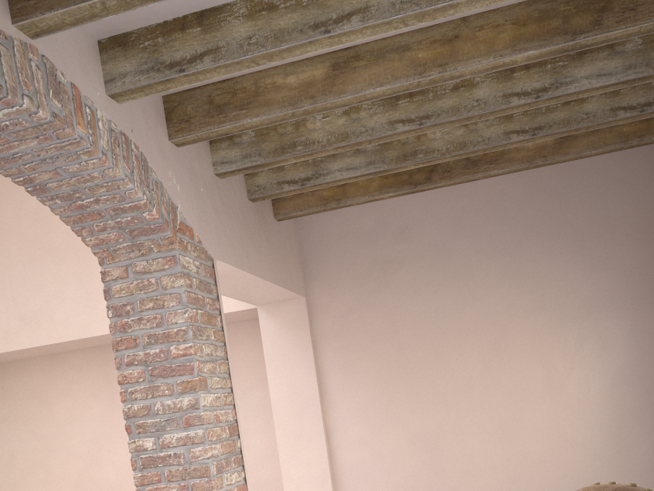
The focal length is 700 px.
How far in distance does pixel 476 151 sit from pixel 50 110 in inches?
96.5

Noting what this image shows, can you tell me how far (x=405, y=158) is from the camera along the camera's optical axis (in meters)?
4.26

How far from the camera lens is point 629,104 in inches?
159

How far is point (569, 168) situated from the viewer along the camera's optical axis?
5.21m

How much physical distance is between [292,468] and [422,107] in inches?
111

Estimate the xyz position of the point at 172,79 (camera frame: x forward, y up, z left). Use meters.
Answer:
(2.85, 0.58, 0.57)

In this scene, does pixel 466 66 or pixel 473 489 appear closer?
pixel 466 66

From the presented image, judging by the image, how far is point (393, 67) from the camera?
10.6 feet

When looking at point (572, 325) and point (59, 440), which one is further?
point (59, 440)

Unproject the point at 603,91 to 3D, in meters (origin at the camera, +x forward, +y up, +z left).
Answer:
(3.63, 0.69, -1.29)

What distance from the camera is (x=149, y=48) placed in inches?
113

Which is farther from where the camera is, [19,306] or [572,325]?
[19,306]

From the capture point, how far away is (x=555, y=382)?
4.96m

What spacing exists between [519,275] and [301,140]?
6.94 feet

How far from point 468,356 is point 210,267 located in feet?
7.63

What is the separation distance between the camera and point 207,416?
10.2 feet

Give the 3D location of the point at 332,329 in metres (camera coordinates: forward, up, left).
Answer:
(5.38, -0.62, -0.04)

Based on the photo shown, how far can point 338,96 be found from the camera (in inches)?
128

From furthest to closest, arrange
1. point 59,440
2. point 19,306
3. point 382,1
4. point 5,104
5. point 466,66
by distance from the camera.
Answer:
1. point 59,440
2. point 19,306
3. point 466,66
4. point 382,1
5. point 5,104

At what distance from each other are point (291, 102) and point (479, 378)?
105 inches

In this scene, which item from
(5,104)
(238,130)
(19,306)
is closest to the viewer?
(5,104)

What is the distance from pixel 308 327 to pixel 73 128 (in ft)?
9.91

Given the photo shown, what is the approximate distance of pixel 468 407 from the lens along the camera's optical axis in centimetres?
505
